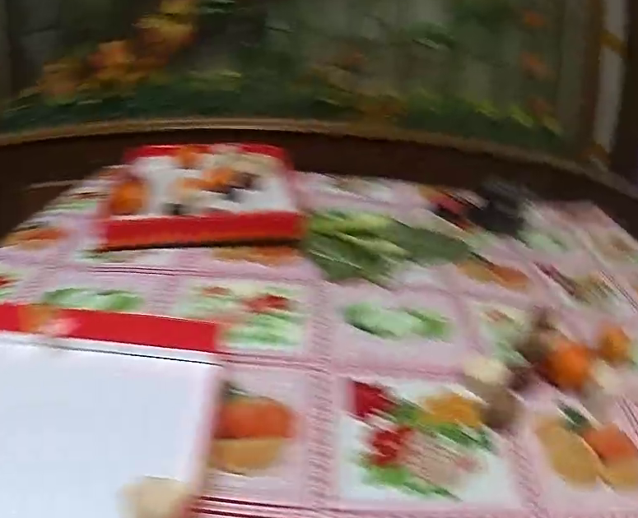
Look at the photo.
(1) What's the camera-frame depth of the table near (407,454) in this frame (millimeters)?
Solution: It's 261 mm away.
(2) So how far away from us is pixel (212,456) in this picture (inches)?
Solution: Maybe 9.5 in.
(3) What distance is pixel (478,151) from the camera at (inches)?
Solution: Close to 54.1 in.
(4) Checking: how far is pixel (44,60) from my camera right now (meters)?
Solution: Pixel (44,60) sits about 1.254 m away.
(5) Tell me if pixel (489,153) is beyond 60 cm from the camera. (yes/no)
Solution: Yes.
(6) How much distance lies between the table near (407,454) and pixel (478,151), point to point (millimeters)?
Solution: Roughly 1256 mm.
